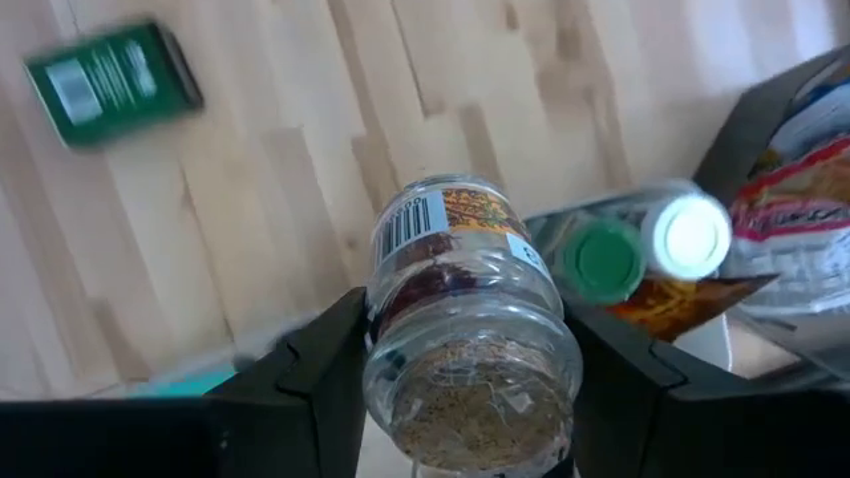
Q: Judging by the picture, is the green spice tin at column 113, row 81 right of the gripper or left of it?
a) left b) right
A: a) left
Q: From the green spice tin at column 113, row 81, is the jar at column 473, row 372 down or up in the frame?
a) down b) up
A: a) down
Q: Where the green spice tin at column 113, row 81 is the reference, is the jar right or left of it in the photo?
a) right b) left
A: a) right
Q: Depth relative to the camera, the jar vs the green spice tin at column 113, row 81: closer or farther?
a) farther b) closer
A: b) closer
